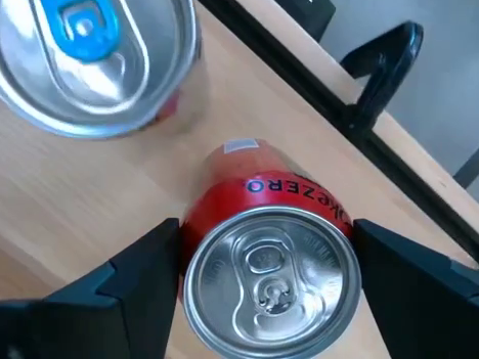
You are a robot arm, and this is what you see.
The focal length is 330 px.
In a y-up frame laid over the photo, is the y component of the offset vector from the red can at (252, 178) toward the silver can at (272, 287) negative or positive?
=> negative
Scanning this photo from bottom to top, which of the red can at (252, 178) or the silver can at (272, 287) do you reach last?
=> the red can
